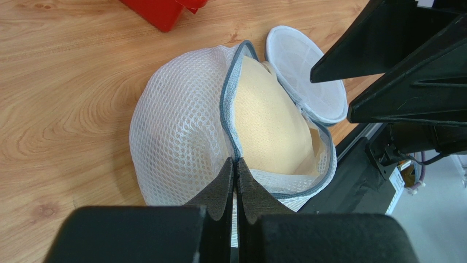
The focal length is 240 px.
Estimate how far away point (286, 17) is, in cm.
38.0
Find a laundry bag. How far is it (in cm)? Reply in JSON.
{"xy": [227, 106], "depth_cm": 15.0}
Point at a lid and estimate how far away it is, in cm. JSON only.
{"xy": [292, 53], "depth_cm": 34.3}
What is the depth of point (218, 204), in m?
0.08
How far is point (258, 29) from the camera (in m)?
0.34
